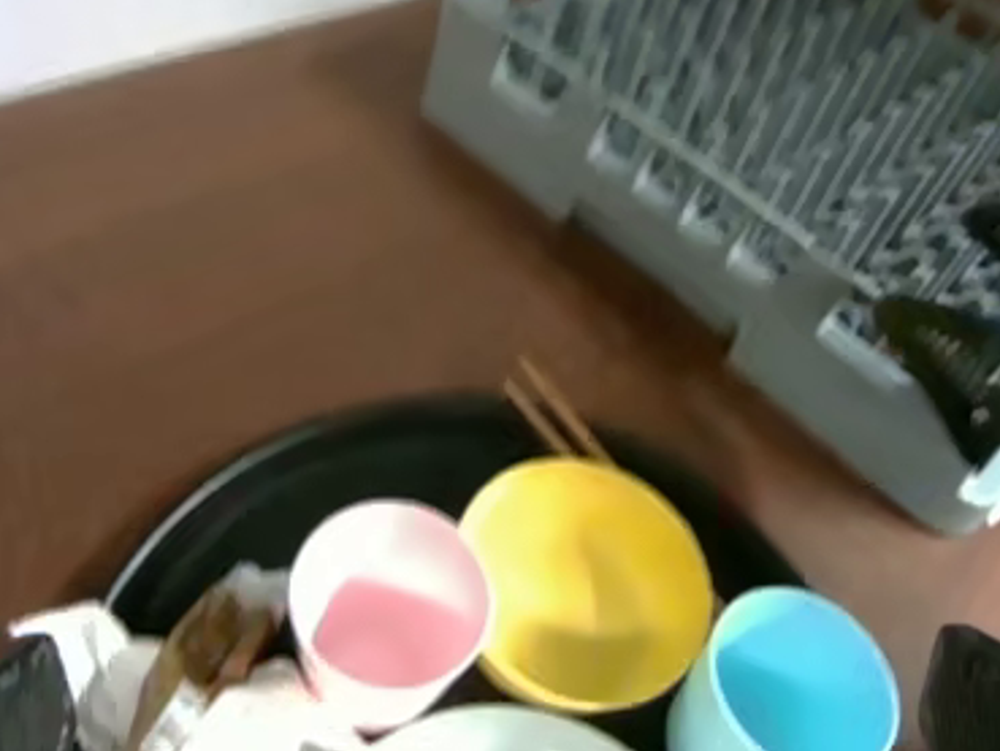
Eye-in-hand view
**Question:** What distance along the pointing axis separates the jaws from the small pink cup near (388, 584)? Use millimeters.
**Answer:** Still 228 mm.

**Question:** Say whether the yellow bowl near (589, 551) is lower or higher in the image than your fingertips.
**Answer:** In the image, the yellow bowl near (589, 551) appears higher than the fingertips.

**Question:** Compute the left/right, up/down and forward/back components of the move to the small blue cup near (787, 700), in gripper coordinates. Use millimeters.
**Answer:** You'd move 127 mm right, 232 mm down and 214 mm forward.

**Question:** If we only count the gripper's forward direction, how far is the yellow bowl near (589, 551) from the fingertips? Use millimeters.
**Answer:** 288 mm forward.

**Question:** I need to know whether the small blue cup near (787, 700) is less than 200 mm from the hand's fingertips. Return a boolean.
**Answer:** False

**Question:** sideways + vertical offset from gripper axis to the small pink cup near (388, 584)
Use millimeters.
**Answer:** The sideways and vertical offset from the gripper's axis to the small pink cup near (388, 584) is 49 mm left and 178 mm down.

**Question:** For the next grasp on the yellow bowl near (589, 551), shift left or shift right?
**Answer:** Right, I think.

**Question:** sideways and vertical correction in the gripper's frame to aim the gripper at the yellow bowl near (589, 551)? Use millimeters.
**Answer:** The sideways and vertical offset from the gripper's axis to the yellow bowl near (589, 551) is 44 mm right and 207 mm down.

